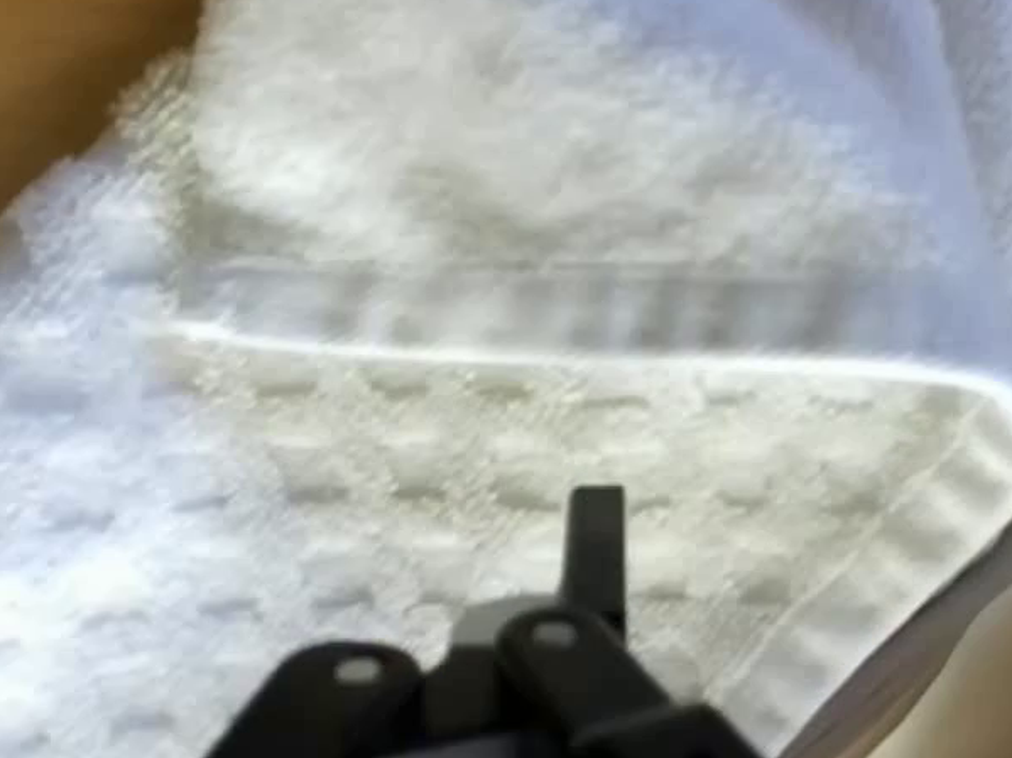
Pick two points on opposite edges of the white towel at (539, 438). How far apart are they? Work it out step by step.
Physical span ≈ 14.7 cm
Edges: (120, 113), (847, 677)
Apparent span = √((847 - 120)² + (677 - 113)²) = 920 px
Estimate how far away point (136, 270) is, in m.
0.19
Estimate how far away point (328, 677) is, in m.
0.11
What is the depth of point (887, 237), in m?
0.16
